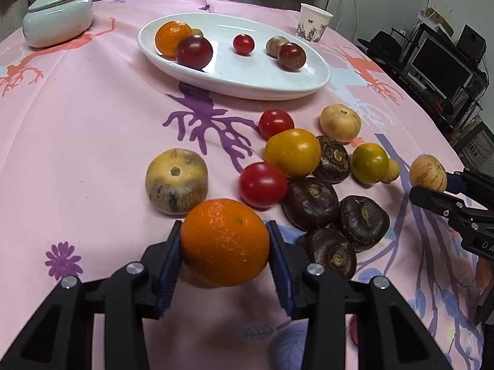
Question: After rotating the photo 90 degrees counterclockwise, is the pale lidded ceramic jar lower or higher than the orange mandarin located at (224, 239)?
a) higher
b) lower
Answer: b)

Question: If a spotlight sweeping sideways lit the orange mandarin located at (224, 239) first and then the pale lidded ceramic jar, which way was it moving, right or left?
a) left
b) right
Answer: a)

